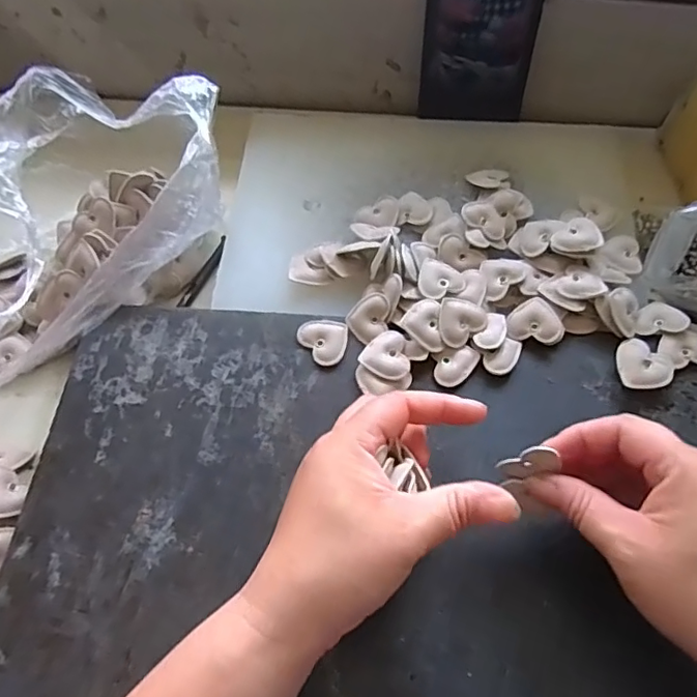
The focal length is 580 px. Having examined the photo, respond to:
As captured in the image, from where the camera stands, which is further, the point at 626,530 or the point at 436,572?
the point at 436,572

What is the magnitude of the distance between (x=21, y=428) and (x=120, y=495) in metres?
0.11

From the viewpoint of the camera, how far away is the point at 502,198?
412 millimetres

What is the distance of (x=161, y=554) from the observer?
0.32 m

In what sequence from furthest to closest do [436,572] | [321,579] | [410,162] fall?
[410,162]
[436,572]
[321,579]

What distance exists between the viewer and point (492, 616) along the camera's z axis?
0.30 m

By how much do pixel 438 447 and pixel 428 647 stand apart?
10.6 centimetres

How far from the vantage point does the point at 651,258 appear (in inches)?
15.22

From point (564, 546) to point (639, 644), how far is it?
0.192 feet

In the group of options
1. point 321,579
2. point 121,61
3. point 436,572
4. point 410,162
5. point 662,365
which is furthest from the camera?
point 121,61

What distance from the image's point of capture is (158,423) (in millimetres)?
356

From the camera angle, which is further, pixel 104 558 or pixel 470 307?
pixel 470 307

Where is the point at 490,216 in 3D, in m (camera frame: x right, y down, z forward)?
(0.100, -0.092, 0.404)

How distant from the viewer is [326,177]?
0.45m

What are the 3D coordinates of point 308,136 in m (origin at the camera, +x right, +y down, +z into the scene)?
(-0.031, -0.168, 0.465)

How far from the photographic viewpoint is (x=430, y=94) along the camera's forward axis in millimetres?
482

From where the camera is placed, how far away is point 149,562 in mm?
319

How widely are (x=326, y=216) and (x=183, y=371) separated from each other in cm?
15.5

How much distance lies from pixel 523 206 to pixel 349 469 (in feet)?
0.84

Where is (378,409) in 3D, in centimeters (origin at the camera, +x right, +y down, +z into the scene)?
(1.5, 2.9, 27.7)

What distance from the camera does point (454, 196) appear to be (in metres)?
0.43

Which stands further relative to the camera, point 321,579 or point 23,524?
point 23,524

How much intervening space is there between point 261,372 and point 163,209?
0.371 ft
